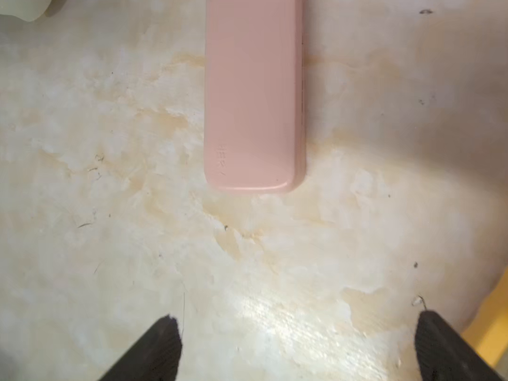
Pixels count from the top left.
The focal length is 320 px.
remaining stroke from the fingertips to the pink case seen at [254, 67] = 156 mm
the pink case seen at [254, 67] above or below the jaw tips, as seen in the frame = above
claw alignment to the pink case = 33 mm left, 41 mm up
